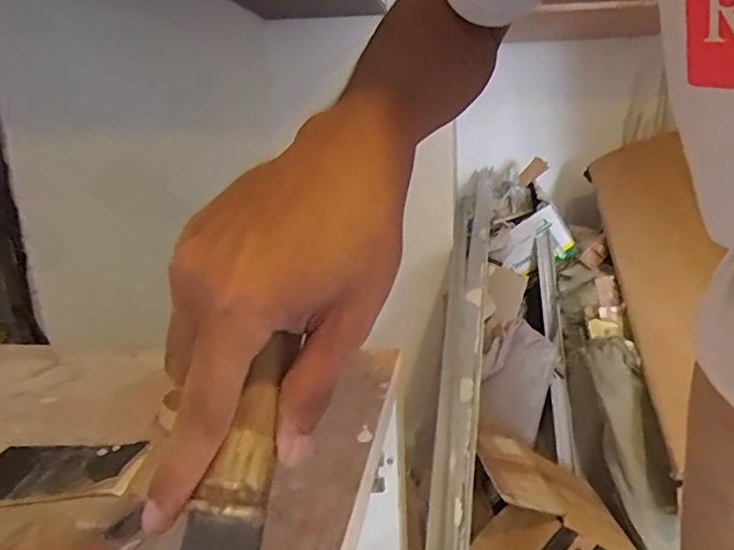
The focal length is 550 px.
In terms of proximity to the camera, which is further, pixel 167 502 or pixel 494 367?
pixel 494 367

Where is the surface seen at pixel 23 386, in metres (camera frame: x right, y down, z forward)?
(-0.356, 0.116, 0.604)

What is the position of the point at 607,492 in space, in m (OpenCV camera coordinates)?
(0.674, 0.609, 1.492)

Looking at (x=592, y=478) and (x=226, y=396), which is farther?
(x=592, y=478)

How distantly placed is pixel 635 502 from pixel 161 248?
1188 millimetres

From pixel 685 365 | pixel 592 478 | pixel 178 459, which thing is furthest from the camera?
pixel 592 478

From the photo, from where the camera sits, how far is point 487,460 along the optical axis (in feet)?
4.227

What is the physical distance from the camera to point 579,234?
1.886m

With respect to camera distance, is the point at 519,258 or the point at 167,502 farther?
the point at 519,258

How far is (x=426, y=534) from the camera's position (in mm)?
914

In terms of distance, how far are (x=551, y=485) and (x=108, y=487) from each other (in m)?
1.017

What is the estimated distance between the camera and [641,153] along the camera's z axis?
184.3cm

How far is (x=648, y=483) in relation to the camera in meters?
1.257

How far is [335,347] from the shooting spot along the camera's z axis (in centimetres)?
22.1

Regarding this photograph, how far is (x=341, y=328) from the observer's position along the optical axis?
220 millimetres

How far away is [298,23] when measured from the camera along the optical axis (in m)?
1.667

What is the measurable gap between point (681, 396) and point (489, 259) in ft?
2.282

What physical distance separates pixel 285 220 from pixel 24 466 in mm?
367

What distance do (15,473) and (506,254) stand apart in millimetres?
1552

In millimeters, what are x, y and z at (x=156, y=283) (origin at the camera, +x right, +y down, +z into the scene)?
(-274, 10, 747)

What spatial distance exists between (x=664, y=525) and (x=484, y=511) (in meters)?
0.415

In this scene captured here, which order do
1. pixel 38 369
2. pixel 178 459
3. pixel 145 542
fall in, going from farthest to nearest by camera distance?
pixel 38 369 → pixel 145 542 → pixel 178 459

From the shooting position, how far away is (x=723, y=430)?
18.99 inches
